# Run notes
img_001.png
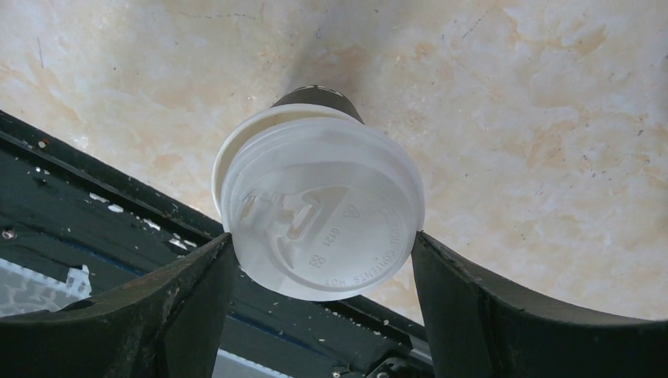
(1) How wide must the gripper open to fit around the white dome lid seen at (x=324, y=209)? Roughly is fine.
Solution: About 4 in.
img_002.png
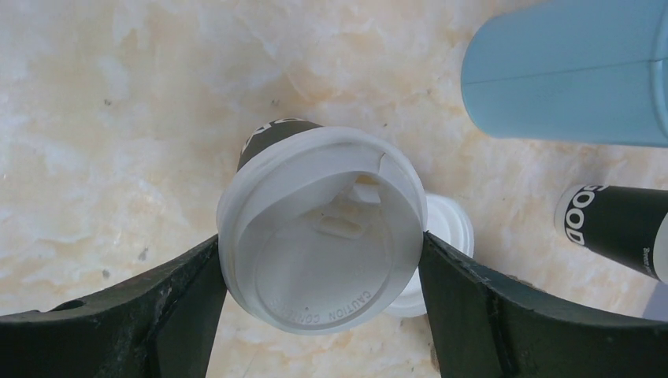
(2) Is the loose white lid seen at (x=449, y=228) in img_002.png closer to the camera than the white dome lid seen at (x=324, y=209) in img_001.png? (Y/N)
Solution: N.
